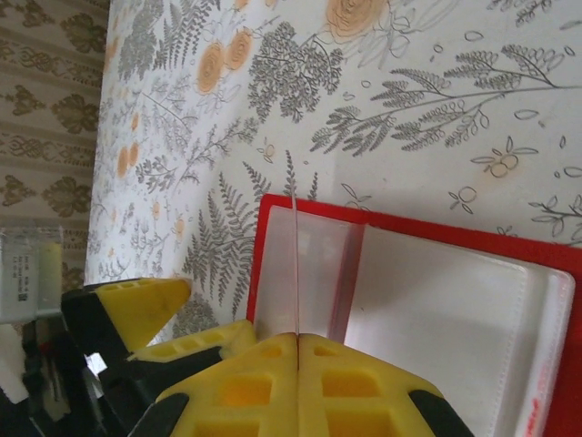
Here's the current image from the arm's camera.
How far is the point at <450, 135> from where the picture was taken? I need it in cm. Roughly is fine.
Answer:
13
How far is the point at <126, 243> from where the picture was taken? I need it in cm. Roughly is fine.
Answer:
40
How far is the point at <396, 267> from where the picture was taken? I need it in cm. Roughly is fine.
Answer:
14
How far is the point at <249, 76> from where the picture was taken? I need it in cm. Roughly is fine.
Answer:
24
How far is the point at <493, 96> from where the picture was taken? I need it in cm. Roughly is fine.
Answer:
12
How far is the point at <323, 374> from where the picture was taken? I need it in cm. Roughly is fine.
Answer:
7
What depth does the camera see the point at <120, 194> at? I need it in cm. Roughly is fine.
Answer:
43
